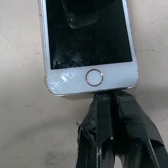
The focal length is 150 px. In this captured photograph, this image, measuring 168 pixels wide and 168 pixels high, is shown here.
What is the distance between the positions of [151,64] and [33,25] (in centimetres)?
8.5

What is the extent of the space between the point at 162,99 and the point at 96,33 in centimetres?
6.4

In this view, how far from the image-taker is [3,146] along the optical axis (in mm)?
92

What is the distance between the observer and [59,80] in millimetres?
87

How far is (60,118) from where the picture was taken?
95mm

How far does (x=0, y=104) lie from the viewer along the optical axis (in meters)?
0.095

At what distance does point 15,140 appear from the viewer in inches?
3.65

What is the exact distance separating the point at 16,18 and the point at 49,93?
0.055 m

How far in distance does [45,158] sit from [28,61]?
0.063 meters

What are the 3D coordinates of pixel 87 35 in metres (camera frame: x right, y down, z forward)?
(0.002, -0.030, 0.090)

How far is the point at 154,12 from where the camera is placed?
10.3 cm

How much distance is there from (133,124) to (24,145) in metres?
0.069

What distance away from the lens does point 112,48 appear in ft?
0.293

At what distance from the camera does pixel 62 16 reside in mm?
91

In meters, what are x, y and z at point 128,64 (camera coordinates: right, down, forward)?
(0.028, -0.012, 0.088)

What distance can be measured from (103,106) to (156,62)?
55 mm

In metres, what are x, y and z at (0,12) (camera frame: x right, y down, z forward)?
(-0.055, -0.048, 0.100)

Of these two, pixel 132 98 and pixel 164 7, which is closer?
pixel 132 98

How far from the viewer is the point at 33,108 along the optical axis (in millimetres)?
95
